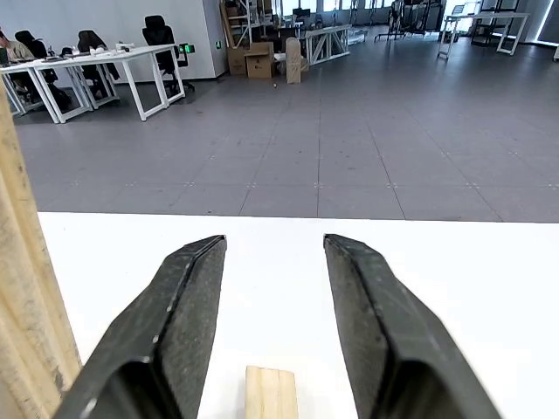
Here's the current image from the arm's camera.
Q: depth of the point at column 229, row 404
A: 7.5 in
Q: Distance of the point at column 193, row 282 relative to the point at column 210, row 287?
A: 0.5 in
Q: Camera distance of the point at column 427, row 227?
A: 12.7 in
